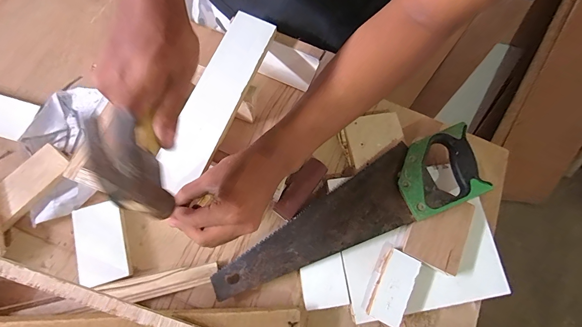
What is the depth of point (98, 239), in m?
0.428
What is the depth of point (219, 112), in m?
0.400
